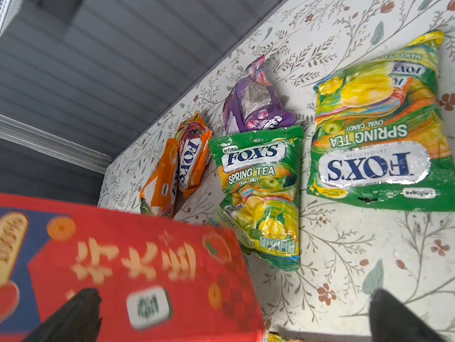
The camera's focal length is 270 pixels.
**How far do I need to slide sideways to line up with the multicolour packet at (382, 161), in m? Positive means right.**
0.138

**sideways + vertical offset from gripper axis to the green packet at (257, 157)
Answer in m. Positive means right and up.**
(0.034, -0.083)

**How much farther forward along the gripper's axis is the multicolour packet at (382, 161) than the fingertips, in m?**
0.154

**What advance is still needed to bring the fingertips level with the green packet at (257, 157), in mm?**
247

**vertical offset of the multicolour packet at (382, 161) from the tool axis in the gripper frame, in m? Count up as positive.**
-0.035

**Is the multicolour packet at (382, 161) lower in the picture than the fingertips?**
no

